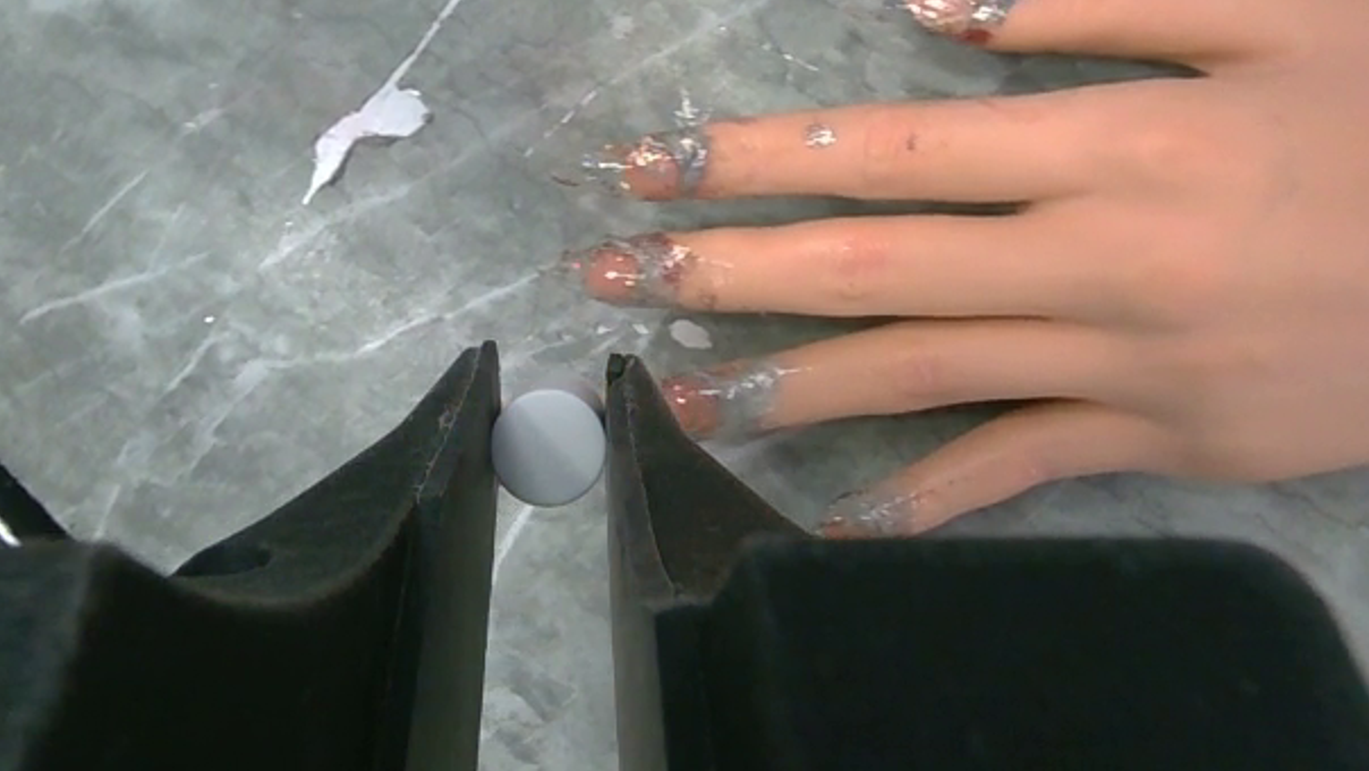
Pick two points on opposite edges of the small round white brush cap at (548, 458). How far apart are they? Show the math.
True span ≈ 1.5 cm
Edges: (548, 388), (548, 506)
Span in pixels = 506 - 388 = 118 px
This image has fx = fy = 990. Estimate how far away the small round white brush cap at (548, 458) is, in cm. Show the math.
Distance from the camera = focal length × true span / span in pixels = 990 × 1.5 / 118 = 12.6 cm
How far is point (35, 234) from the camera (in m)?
0.24
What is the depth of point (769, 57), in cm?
19.7
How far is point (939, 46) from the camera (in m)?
0.19
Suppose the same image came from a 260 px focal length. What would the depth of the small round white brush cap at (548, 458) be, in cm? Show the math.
Distance from the camera = focal length × true span / span in pixels = 260 × 1.5 / 118 = 3.3 cm
